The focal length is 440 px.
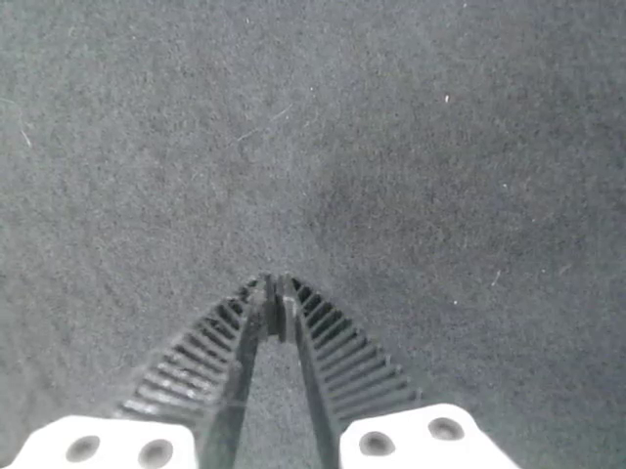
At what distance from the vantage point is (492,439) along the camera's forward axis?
0.14 metres

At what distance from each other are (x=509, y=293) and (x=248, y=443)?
3.95 inches

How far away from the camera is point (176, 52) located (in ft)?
0.48

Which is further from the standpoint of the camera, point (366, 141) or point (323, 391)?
point (366, 141)

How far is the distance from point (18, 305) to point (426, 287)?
149 mm

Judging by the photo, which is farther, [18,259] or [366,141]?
[18,259]

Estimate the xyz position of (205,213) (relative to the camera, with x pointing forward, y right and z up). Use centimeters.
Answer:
(15.0, -3.4, 0.5)

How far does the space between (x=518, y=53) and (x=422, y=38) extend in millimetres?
28

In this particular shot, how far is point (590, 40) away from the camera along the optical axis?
125 millimetres

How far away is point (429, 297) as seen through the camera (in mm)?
140

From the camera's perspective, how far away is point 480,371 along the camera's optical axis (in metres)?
0.14

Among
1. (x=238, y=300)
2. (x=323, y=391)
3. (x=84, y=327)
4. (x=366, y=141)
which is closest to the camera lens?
(x=323, y=391)

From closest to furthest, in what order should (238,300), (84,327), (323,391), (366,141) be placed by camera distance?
(323,391) < (238,300) < (366,141) < (84,327)

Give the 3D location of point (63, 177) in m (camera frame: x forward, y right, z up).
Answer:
(0.158, -0.087, 0.018)

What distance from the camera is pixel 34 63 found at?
0.511 ft

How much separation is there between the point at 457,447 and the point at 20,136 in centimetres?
16.8

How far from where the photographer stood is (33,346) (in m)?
0.17

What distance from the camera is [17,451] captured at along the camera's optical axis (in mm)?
172

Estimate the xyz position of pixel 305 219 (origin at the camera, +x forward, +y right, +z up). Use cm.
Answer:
(14.4, -0.1, 0.3)

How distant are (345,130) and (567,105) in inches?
2.51

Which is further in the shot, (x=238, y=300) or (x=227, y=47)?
(x=227, y=47)

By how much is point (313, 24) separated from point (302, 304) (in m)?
0.09

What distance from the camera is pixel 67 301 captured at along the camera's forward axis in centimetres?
16.3
